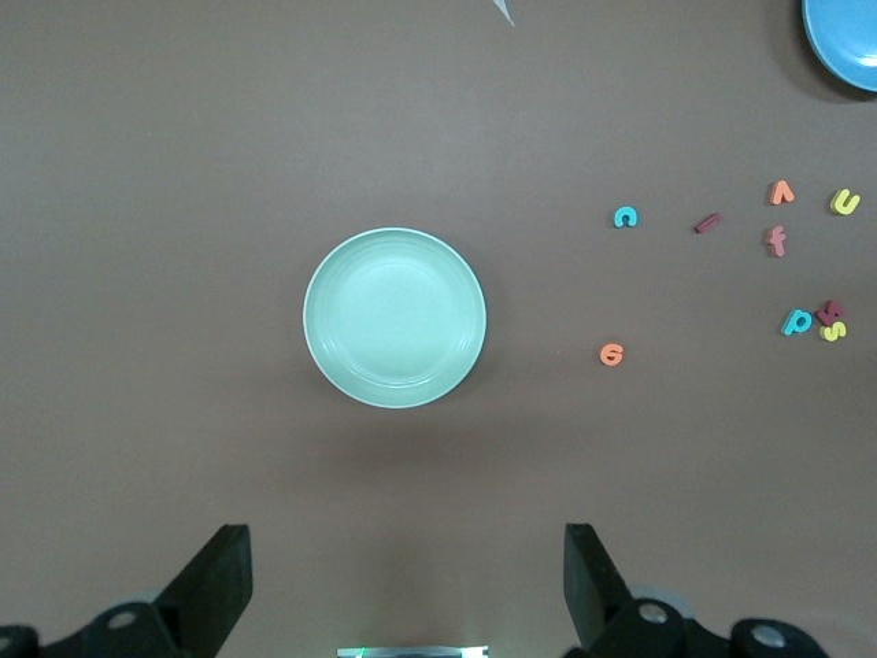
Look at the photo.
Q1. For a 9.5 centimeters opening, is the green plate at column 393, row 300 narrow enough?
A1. no

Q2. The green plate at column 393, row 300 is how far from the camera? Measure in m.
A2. 0.589 meters

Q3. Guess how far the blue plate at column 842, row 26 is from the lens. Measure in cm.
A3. 53.9 centimeters

